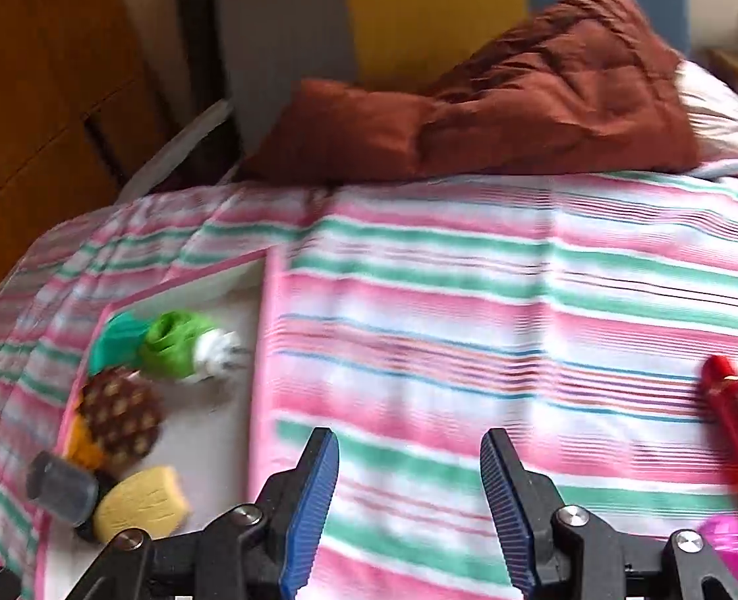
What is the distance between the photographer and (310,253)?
1.094ft

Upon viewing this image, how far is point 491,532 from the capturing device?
0.166 meters

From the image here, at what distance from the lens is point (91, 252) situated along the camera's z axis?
1.652ft

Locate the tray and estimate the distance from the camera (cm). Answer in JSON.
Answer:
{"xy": [219, 430], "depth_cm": 24.0}

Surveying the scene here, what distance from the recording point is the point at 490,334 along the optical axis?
248mm

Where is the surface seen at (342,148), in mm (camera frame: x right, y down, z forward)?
(-28, -145, 370)

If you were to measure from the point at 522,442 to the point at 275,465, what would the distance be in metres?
0.139

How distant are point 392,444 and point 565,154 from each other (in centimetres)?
30.2

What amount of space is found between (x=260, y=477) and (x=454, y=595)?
110 mm

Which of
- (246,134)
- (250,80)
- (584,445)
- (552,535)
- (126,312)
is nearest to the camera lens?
(552,535)

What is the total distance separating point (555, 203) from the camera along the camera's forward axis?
0.320m

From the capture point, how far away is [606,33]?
0.352 m

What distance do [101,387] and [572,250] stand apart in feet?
1.145

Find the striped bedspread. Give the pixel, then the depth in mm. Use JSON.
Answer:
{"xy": [549, 331], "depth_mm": 236}

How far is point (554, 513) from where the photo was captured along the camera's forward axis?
2.78 inches

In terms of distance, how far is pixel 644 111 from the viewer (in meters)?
0.312

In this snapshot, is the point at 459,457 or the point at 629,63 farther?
the point at 629,63

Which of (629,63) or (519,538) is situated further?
(629,63)

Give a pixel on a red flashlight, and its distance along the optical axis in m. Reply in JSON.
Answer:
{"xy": [733, 407], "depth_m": 0.152}

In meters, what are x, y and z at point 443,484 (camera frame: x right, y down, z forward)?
(0.037, 0.095, 0.190)
